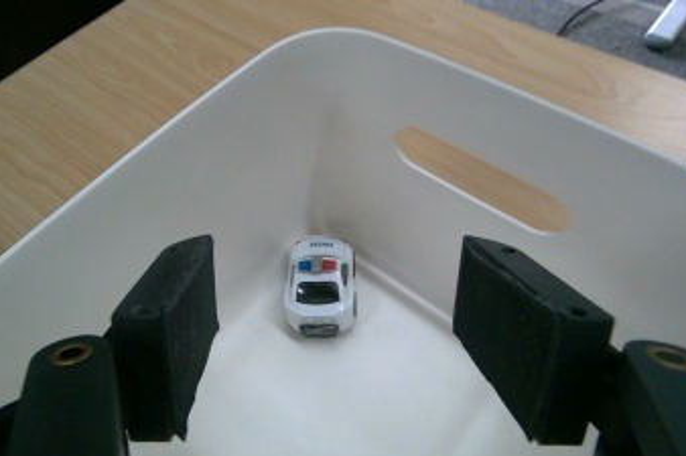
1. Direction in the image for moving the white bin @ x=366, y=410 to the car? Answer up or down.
Up.
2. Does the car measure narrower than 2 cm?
No.
